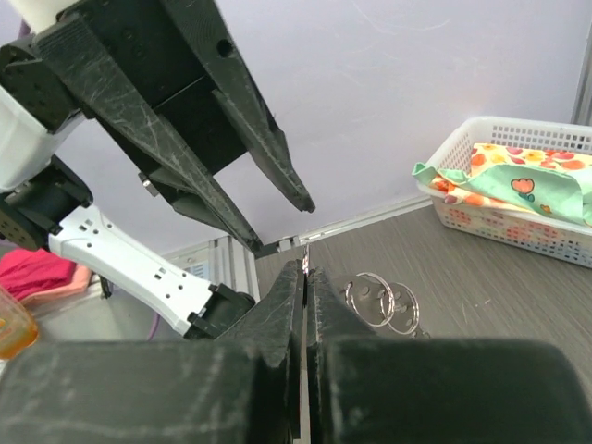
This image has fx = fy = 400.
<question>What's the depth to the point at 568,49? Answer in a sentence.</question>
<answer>As far as I can tell, the point at 568,49 is 71.3 centimeters from the camera.</answer>
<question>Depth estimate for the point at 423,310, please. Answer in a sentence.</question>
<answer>The depth of the point at 423,310 is 59.2 centimeters.</answer>
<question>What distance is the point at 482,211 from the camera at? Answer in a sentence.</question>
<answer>From where the picture was taken, the point at 482,211 is about 60.7 centimeters away.</answer>
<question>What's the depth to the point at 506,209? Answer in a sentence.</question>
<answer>The camera sees the point at 506,209 at a depth of 55.0 centimeters.</answer>
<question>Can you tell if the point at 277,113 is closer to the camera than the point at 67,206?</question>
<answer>no</answer>
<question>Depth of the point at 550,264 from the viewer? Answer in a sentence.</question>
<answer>Seen from the camera, the point at 550,264 lies at a depth of 59.3 centimeters.</answer>
